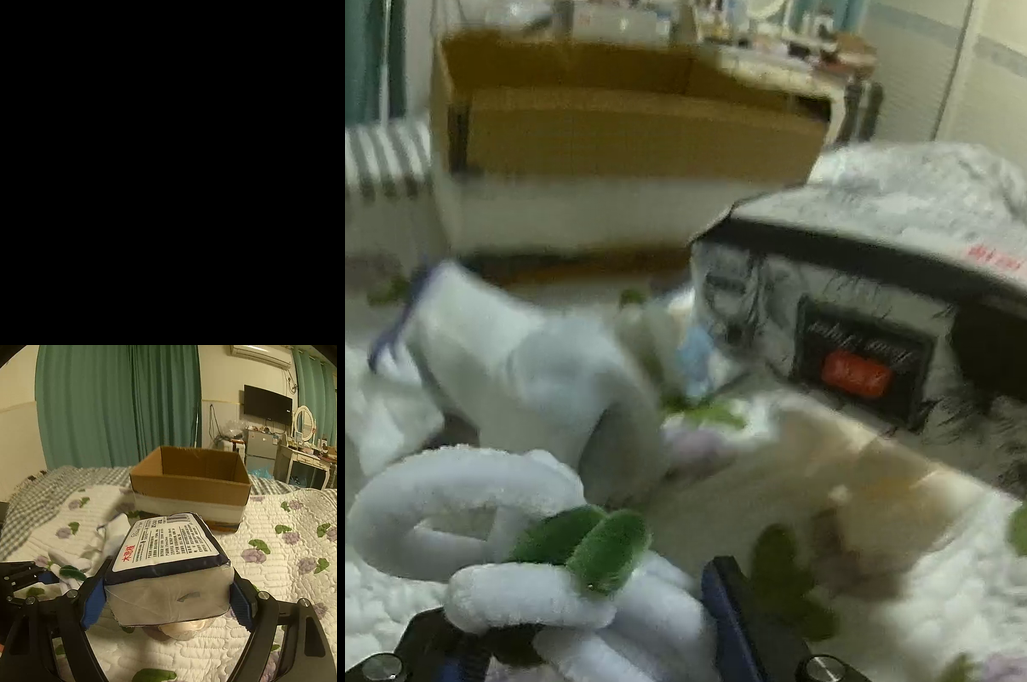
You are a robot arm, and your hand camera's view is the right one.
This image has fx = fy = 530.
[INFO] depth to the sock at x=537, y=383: 6.5 in
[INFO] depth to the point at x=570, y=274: 12.2 in
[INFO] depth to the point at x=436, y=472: 3.3 in
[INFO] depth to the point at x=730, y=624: 3.3 in
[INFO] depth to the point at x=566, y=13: 60.9 in
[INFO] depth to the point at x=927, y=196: 18.9 in
